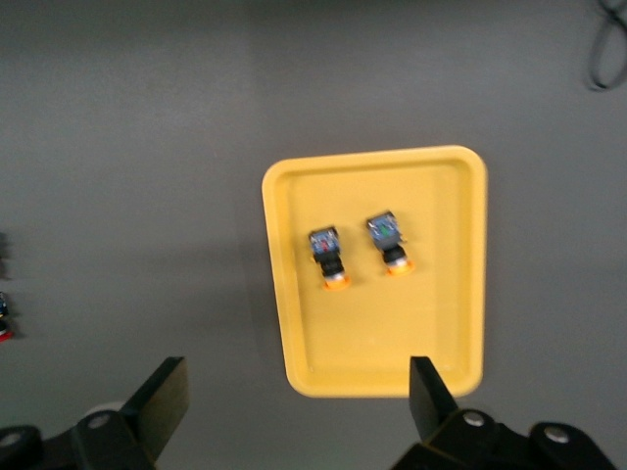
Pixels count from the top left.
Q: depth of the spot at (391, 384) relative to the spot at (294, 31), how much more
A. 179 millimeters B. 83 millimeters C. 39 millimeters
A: B
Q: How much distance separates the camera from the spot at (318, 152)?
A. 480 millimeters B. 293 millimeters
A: A
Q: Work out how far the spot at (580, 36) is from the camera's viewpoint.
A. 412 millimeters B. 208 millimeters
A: A
